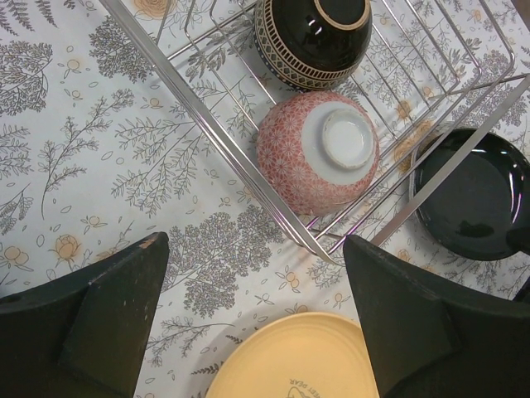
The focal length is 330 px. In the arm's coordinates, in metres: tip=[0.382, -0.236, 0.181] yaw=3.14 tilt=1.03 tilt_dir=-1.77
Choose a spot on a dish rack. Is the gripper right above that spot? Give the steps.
Dish rack: at (420, 99)
Spot straight below the gripper: (204, 241)
Gap right in the image ≈ 0.252 m
Gap up in the image ≈ 0.169 m
Image right, in the arm's axes = (cos(yaw), sin(yaw)) = (cos(3.14), sin(3.14)) = (-1.000, 0.002)
Image up, in the arm's axes = (-sin(yaw), cos(yaw)) = (-0.002, -1.000)
Move = gap right × image right + gap up × image up = 0.252 × (-1.000, 0.002) + 0.169 × (-0.002, -1.000) = (-0.252, -0.168) m
New position = tip + move = (0.382, -0.236) + (-0.252, -0.168) = (0.130, -0.404) m
Length of the move = √((-0.252)² + (-0.168)²) = 0.303 m
Lined up (within 0.02 m)? 0.303 ≥ 0.02, so no
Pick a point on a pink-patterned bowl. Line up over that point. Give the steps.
Pink-patterned bowl: at (317, 138)
Spot straight below the gripper: (204, 241)
Gap right in the image ≈ 0.074 m
Gap up in the image ≈ 0.079 m
Image right, in the arm's axes = (cos(yaw), sin(yaw)) = (cos(3.14), sin(3.14)) = (-1.000, 0.002)
Image up, in the arm's axes = (-sin(yaw), cos(yaw)) = (-0.002, -1.000)
Move = gap right × image right + gap up × image up = 0.074 × (-1.000, 0.002) + 0.079 × (-0.002, -1.000) = (-0.074, -0.079) m
New position = tip + move = (0.382, -0.236) + (-0.074, -0.079) = (0.308, -0.315) m
Length of the move = √((-0.074)² + (-0.079)²) = 0.108 m
Already lined up (within 0.02 m)? 0.108 ≥ 0.02, so no
